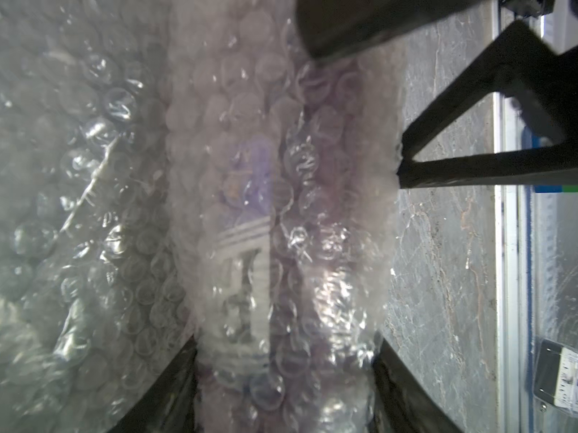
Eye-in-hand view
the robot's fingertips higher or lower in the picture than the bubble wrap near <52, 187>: lower
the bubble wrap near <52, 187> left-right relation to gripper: left
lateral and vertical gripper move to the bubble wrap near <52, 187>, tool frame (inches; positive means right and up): [-3.1, 2.2]
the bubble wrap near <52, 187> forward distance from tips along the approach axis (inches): 0.5
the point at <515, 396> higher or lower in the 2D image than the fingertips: lower
